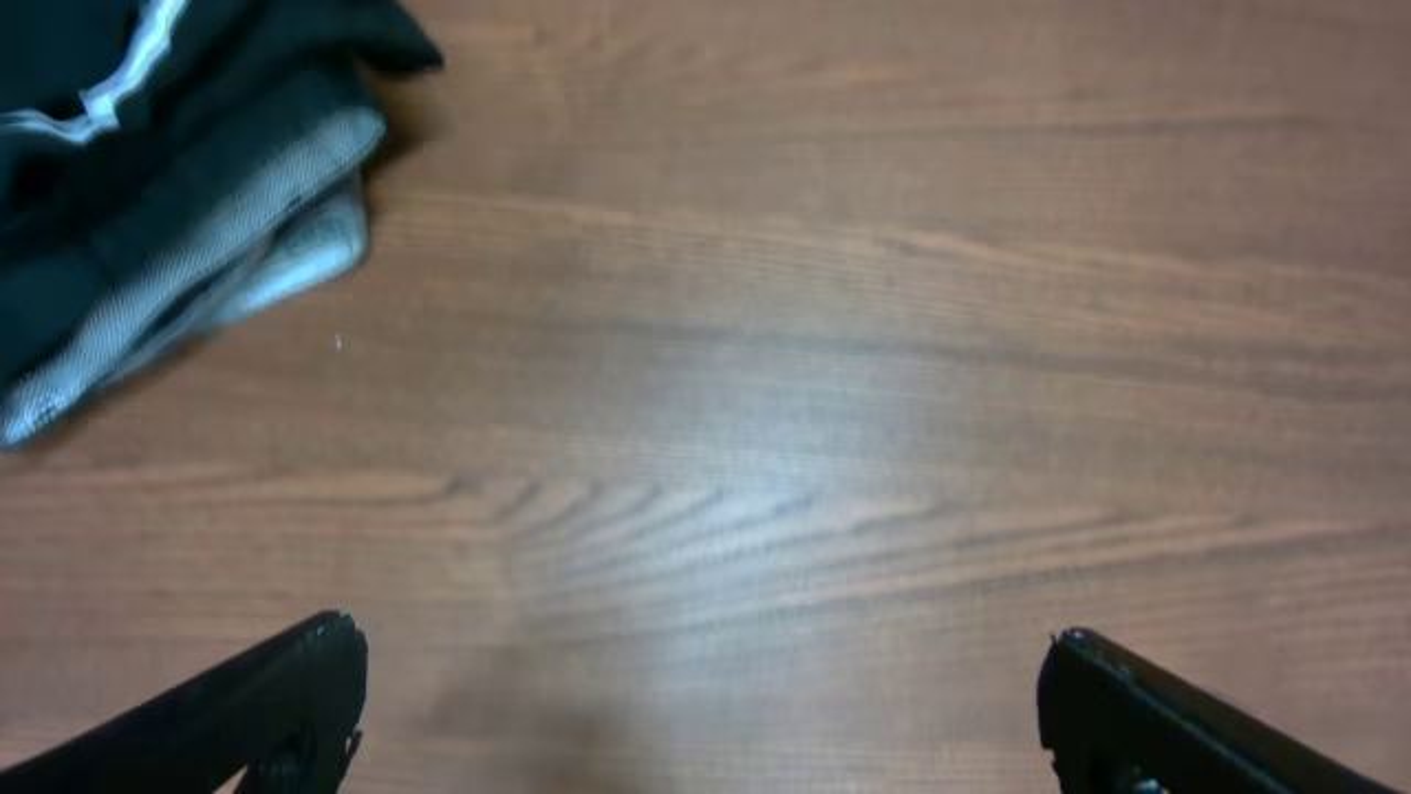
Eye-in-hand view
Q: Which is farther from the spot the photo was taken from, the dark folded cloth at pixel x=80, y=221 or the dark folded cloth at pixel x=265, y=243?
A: The dark folded cloth at pixel x=265, y=243
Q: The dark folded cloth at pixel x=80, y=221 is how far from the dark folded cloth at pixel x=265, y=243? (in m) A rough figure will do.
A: Around 0.07 m
